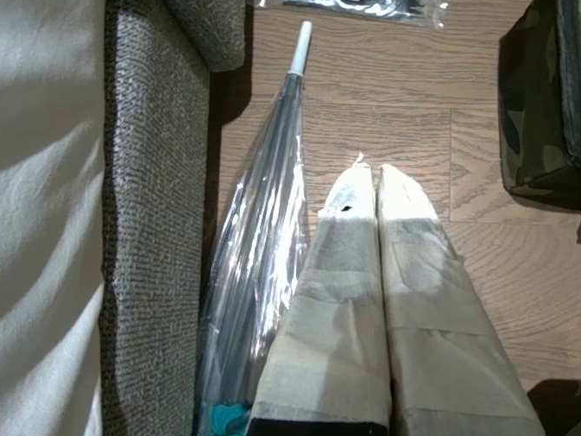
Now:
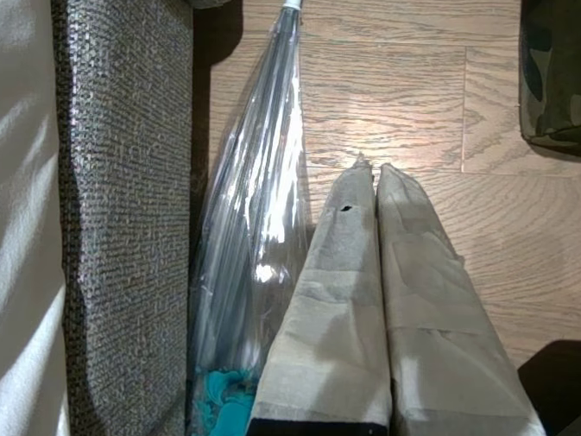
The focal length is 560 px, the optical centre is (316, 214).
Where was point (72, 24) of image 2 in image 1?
[119, 70]
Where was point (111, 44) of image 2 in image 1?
[149, 88]
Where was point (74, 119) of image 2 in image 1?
[117, 146]
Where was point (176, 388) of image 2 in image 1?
[185, 413]
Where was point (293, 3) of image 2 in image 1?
[297, 71]
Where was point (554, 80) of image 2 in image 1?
[528, 135]
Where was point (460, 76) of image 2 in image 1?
[446, 134]
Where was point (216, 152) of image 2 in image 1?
[225, 202]
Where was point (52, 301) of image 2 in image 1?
[91, 297]
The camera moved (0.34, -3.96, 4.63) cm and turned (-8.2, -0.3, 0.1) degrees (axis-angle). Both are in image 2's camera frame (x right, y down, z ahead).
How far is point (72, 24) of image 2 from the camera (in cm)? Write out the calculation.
Same point in image 1: (119, 70)
Lens distortion: small
With the camera's turn undone = (119, 70) rotated by (8.2, 0.3, -0.1) degrees = (112, -19)
Shift in y = -19 − 24 = -43 px
Pixels from centre = -19 − 214 = -233 px
Depth = (focal length × move down − pixels from centre × move ahead) / shift = (560 × (-3.96) − (-233) × 4.63) / (-43) = (-2217.6 − (-1078.79)) / (-43) = -1138.81 / (-43) = 26.5 cm
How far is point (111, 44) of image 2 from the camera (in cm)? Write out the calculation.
Same point in image 1: (149, 88)
Lens distortion: small
With the camera's turn undone = (149, 88) rotated by (8.2, 0.3, -0.1) degrees = (145, 1)
Shift in y = 1 − 44 = -43 px
Pixels from centre = 1 − 214 = -213 px
Depth = (focal length × move down − pixels from centre × move ahead) / shift = (560 × (-3.96) − (-213) × 4.63) / (-43) = (-2217.6 − (-986.19)) / (-43) = -1231.41 / (-43) = 28.6 cm
